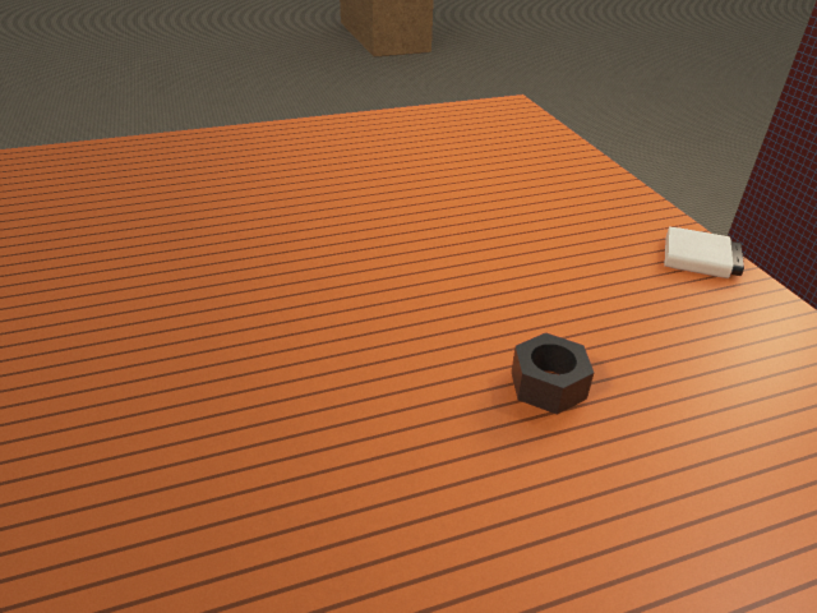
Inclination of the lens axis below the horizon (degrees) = 38 deg
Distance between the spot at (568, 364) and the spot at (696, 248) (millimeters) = 141mm
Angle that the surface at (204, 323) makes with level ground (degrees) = 0 deg
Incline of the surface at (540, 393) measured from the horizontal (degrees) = 90 deg
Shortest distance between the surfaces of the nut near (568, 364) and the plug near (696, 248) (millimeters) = 115mm
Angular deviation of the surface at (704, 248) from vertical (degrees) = 90 deg
